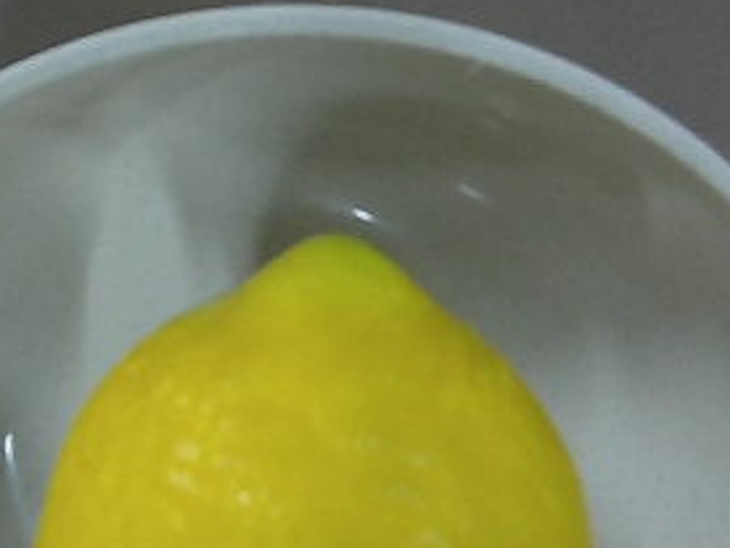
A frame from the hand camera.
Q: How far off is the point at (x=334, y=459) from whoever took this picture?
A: 5.0 in.
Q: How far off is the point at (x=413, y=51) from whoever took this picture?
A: 5.3 in.
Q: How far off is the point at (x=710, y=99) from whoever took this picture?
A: 8.4 in.
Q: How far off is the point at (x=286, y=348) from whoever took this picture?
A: 5.3 in.
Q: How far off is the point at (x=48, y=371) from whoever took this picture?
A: 8.2 in.
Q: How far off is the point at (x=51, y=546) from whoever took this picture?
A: 5.3 in.
